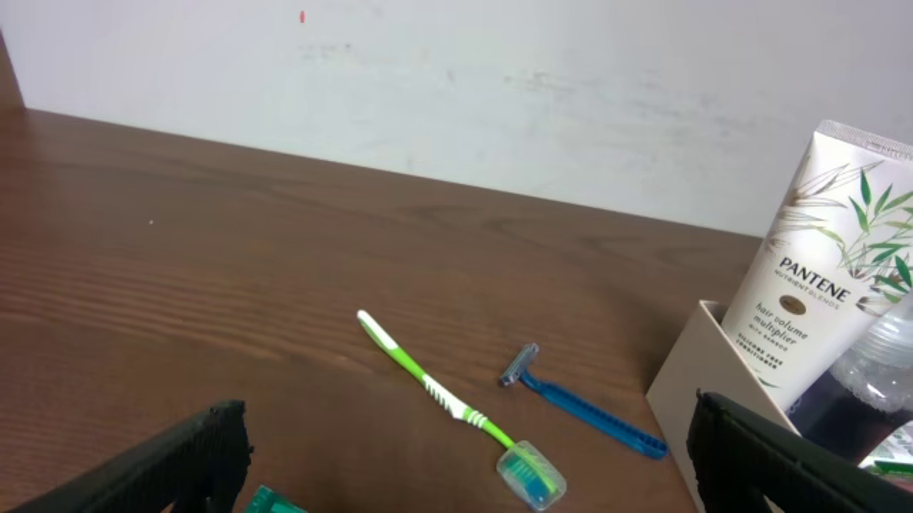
In the camera's picture, would you move the gripper up or down to point at the green toothbrush at (x=537, y=483)?
That's a move down.

Along the tool's pointing axis, how far past the tip is the blue razor at (x=601, y=419) in centimetres?
The blue razor at (x=601, y=419) is 16.1 cm ahead.

The blue razor at (x=601, y=419) is on the left or the right of the end effector?
Easy: right.

